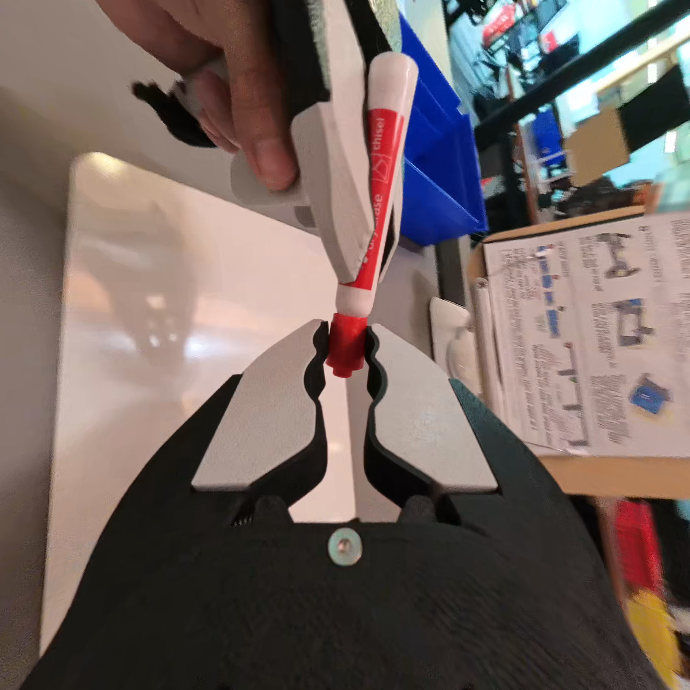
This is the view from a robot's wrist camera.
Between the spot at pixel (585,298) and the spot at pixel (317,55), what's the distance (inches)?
around 16.4 in
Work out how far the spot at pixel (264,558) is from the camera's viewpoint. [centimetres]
around 4.8 cm
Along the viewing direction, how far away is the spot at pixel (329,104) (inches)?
around 3.4 in
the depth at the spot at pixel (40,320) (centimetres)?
around 16.6 cm
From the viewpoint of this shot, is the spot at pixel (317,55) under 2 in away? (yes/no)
no
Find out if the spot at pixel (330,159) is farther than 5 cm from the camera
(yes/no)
yes
